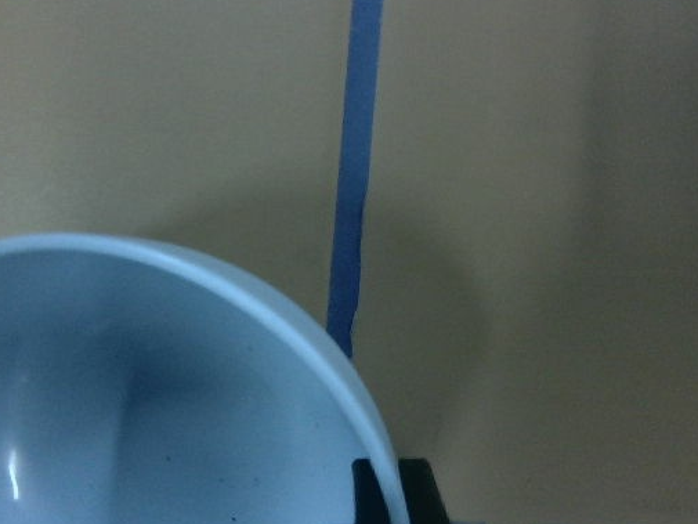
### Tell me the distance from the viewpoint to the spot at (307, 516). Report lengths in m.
about 0.191 m

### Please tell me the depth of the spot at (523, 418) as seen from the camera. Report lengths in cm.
about 22.1 cm

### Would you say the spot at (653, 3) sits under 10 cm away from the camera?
no

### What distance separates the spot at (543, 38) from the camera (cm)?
about 21.6 cm

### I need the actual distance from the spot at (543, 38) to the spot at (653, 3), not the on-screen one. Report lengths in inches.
about 1.5 in

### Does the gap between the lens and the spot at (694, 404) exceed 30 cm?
no

